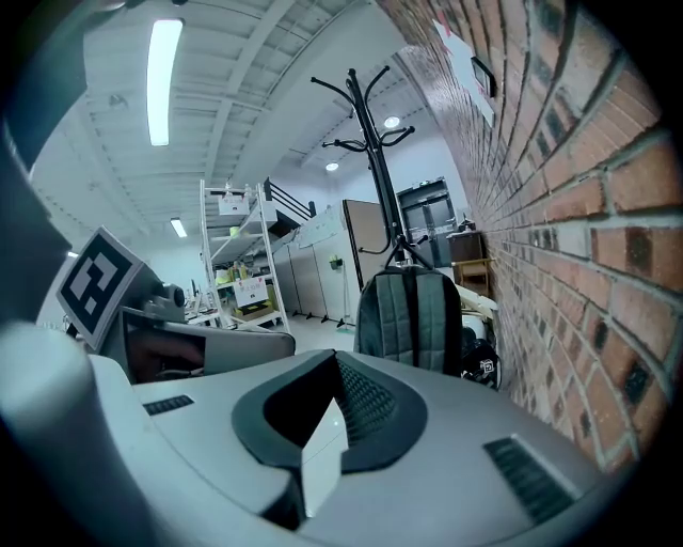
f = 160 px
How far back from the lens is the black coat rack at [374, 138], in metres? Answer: I'd say 0.42 meters.
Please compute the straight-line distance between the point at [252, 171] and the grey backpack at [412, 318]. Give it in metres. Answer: Around 2.82 meters.
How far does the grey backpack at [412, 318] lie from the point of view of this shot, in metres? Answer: Depth: 0.34 meters.
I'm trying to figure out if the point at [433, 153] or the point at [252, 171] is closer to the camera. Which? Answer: The nearer one is the point at [252, 171].
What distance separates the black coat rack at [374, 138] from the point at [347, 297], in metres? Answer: About 2.03 meters.
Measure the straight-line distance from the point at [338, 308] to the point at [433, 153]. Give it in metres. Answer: 5.26 meters or so.
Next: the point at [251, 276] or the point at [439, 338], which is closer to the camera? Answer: Closer: the point at [439, 338]
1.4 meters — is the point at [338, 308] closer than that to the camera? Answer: no
